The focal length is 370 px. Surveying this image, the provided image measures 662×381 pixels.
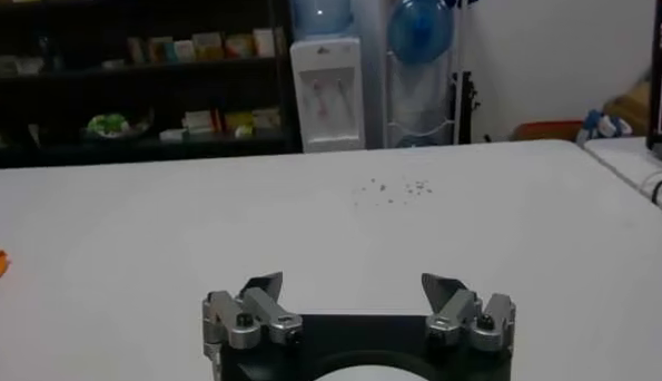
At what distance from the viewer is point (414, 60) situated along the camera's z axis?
153.9cm

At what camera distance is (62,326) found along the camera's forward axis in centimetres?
36.6

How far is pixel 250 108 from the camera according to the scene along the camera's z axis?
6.647 feet

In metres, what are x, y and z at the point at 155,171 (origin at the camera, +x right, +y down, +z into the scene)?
(-0.340, -0.037, 0.707)

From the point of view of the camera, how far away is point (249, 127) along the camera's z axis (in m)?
1.899

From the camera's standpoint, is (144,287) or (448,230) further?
(448,230)

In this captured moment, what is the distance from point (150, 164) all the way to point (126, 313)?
1.432ft

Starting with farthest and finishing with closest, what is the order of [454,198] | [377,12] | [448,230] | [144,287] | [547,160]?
[377,12]
[547,160]
[454,198]
[448,230]
[144,287]

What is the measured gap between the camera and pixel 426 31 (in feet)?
4.614

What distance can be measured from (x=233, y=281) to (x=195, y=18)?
6.164ft

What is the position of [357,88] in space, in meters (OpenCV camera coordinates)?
(0.119, -0.450, 1.615)

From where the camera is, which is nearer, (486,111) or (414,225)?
(414,225)

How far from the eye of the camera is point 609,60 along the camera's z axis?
180.5 centimetres

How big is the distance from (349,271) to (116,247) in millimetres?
318

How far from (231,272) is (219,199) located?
0.612ft

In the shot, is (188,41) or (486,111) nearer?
(188,41)

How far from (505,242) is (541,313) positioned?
105 millimetres

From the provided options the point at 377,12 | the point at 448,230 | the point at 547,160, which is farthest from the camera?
the point at 377,12

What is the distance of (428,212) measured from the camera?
1.591 ft

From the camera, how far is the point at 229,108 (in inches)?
80.27

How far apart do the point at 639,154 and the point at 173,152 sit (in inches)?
78.67

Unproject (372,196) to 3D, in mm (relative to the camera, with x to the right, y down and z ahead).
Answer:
(61, 9, 536)

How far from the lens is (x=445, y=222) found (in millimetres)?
460
